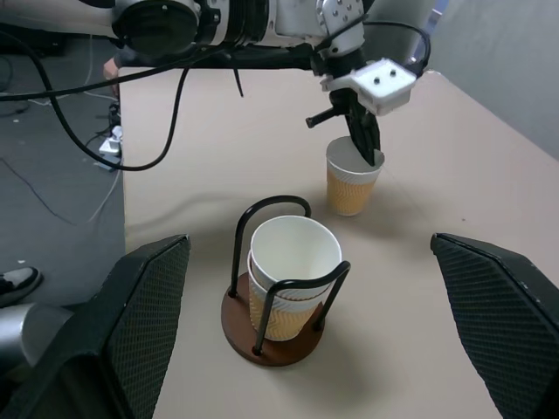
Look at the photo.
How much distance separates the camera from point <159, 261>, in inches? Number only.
3.1

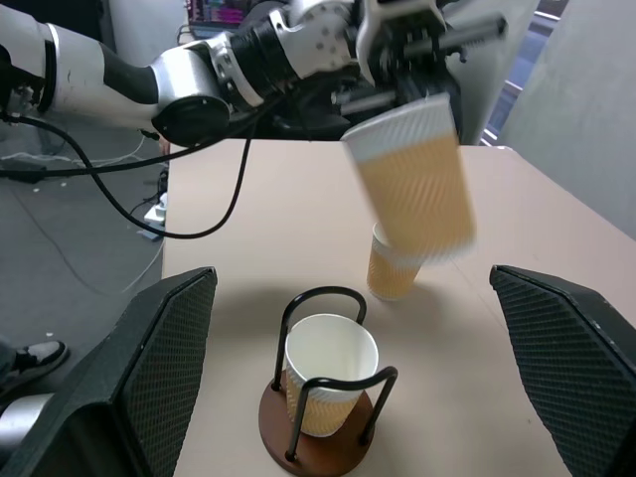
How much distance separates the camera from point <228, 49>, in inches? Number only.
13.0

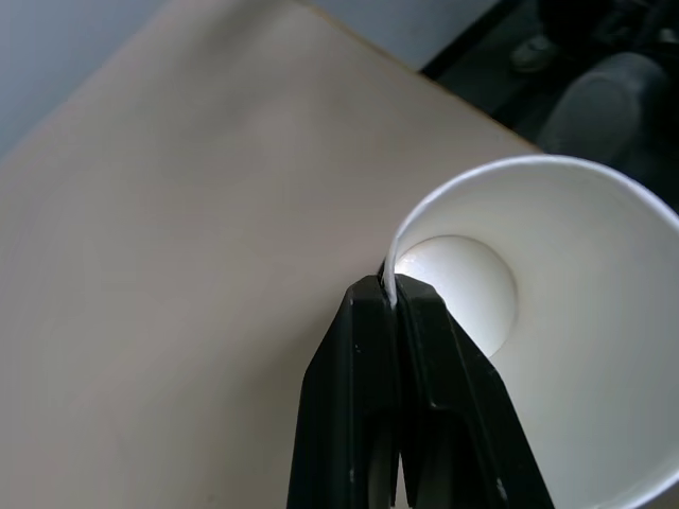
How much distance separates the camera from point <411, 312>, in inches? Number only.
2.8

